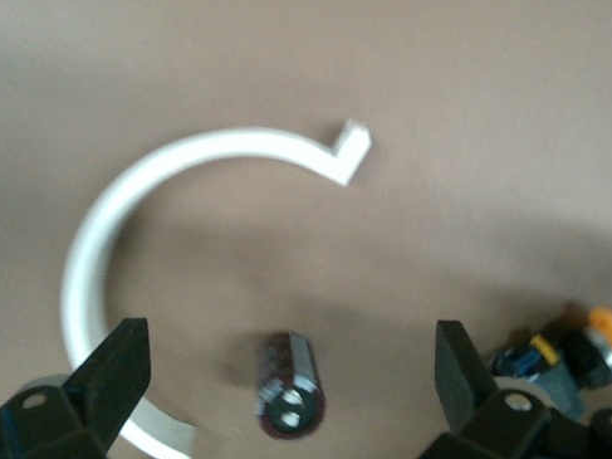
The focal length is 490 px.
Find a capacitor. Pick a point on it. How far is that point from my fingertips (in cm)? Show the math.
Where the fingertips would meet: pixel (292, 348), depth: about 16.4 cm
Capacitor: pixel (288, 385), depth: about 20.1 cm
Forward = object depth - fingertip depth = 20.1 - 16.4 = 3.7 cm
Right of the fingertips: about -0.4 cm
Down from the fingertips: about 2.9 cm
Total distance = sqrt(forward^2 + right^2 + down^2) = sqrt(3.7^2 + (-0.4)^2 + 2.9^2) = 4.7 cm
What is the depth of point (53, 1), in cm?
22.1
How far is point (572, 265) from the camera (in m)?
0.26
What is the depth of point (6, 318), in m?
0.23
